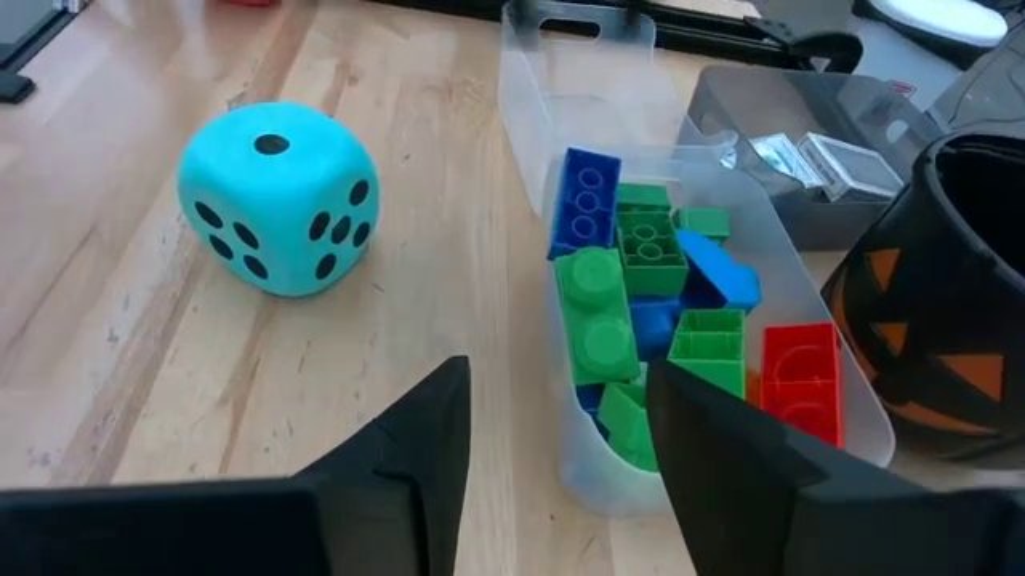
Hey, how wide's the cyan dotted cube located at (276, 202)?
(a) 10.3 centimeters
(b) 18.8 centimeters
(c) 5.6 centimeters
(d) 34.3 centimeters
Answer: a
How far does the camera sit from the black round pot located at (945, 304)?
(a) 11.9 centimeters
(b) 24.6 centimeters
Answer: b
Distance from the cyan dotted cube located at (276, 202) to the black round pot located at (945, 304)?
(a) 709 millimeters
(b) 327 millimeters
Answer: b
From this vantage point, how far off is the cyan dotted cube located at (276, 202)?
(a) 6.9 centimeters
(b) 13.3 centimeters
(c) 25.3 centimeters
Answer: c
